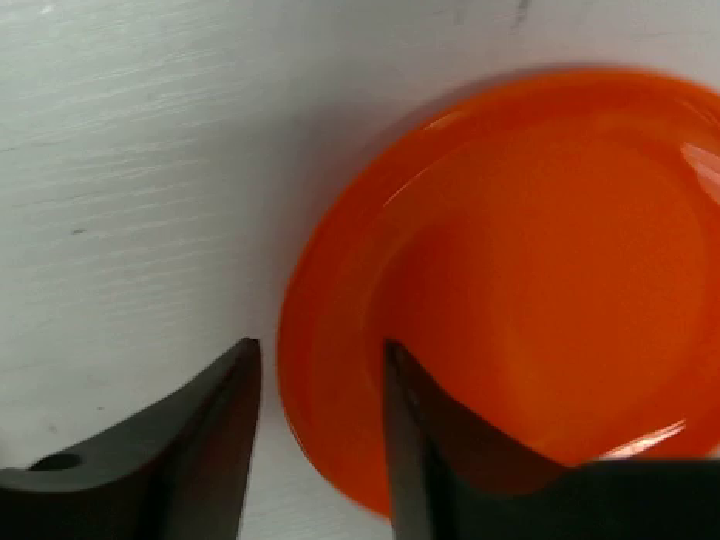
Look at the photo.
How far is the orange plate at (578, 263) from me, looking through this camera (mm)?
~171 millimetres
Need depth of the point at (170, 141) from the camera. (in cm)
~14.5 centimetres
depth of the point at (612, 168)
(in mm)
~159 millimetres
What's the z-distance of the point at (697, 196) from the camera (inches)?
~6.4 inches
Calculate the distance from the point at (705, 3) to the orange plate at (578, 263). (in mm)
~70 millimetres
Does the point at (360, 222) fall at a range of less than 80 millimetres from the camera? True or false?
False
